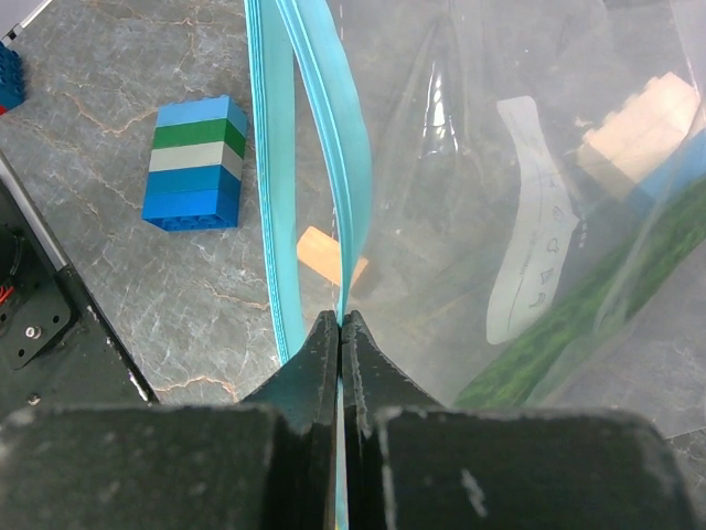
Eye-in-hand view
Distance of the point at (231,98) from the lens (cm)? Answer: 36.5 centimetres
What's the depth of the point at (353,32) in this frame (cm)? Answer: 38.4 centimetres
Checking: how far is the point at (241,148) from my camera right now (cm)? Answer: 37.6 centimetres
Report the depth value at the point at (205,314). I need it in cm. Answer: 35.7 centimetres
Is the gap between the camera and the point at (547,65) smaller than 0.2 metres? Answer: no
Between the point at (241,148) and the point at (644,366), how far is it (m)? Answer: 0.314 metres
